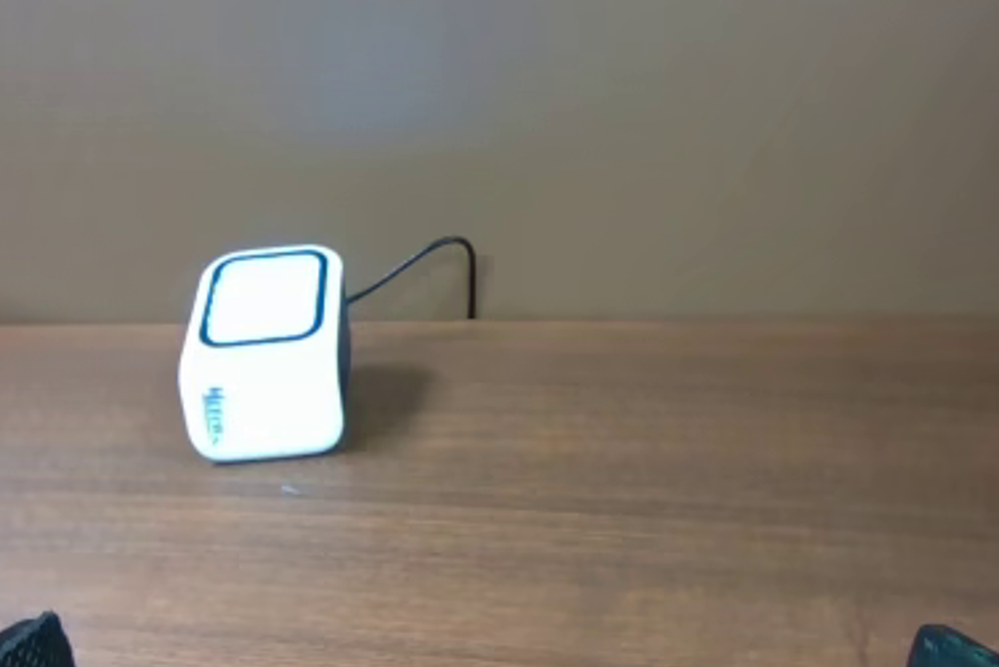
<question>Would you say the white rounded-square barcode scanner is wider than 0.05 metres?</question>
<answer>Yes.</answer>
